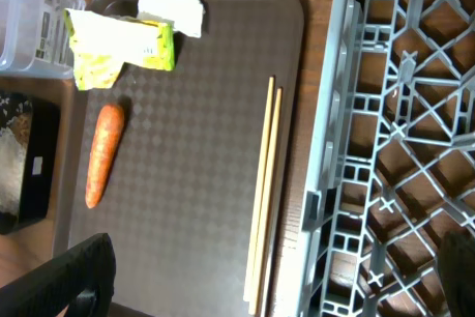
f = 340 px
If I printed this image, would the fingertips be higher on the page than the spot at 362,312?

yes

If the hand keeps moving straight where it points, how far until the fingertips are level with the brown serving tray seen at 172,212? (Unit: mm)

250 mm

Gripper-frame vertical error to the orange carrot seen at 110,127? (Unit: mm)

83 mm down

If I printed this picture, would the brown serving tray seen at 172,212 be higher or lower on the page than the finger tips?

higher

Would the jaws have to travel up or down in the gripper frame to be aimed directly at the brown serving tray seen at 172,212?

down

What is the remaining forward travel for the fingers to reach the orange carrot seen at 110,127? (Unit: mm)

294 mm

